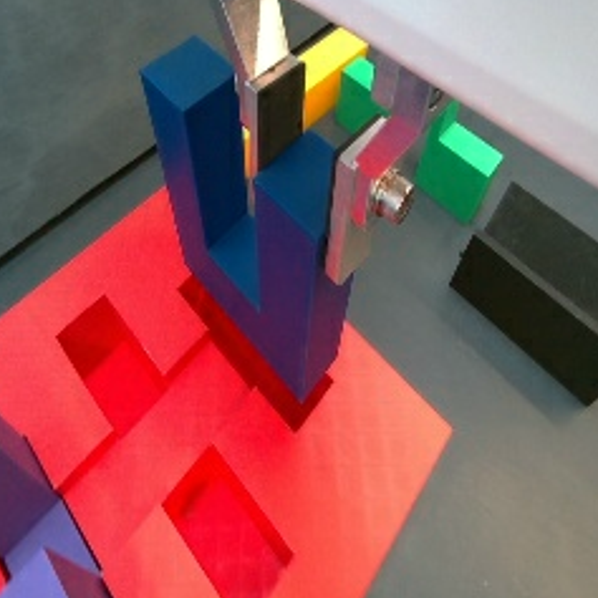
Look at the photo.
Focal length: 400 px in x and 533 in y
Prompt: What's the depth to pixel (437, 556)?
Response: 9.7 inches.

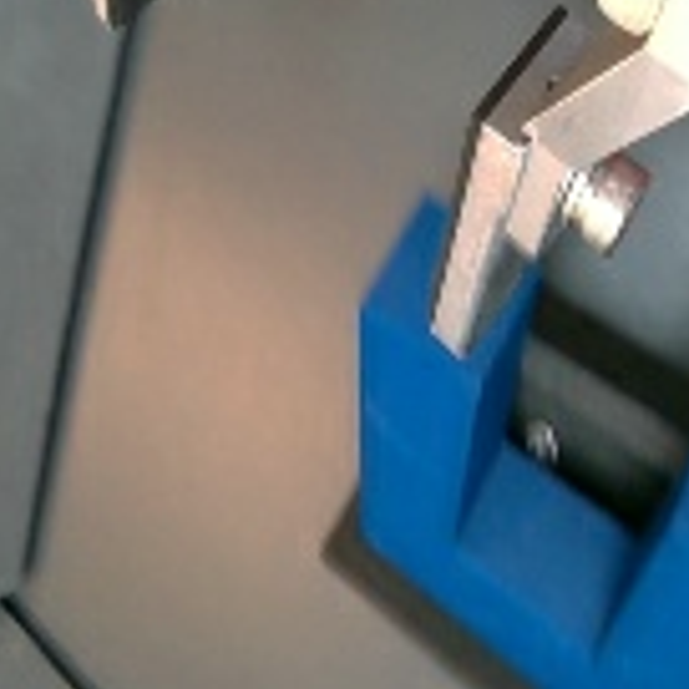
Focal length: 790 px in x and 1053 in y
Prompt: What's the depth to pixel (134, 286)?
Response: 13.0 inches.

